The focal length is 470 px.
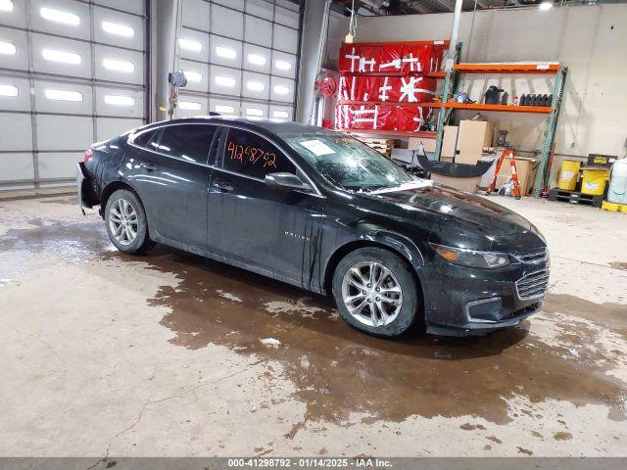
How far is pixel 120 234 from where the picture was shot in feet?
15.1

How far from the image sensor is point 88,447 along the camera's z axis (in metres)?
1.95

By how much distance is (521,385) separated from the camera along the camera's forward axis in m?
2.70

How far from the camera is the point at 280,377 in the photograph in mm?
2588

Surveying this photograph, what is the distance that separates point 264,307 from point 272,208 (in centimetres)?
76

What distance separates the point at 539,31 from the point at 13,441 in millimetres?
14001

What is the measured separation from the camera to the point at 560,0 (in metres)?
12.3

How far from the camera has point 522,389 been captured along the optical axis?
2660 mm

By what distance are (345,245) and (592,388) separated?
1.69m

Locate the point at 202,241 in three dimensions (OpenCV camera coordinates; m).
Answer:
(-0.93, 0.05, 3.94)

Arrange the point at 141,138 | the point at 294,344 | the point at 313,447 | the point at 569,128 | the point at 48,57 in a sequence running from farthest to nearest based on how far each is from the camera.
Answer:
the point at 569,128
the point at 48,57
the point at 141,138
the point at 294,344
the point at 313,447

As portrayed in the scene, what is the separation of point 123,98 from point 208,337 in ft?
28.8

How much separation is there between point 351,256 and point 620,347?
2027 millimetres

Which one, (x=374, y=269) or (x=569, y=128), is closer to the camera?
(x=374, y=269)

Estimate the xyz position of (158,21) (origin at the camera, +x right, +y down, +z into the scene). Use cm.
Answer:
(-345, -475, 1044)

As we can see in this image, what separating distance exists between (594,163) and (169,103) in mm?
9729

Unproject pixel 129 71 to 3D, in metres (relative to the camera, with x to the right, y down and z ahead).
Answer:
(-3.99, -3.54, 10.20)

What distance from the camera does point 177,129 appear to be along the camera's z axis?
13.9ft

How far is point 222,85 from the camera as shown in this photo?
1215 centimetres

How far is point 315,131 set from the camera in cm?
402

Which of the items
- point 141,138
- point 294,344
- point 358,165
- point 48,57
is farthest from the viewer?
point 48,57

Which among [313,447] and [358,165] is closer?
[313,447]
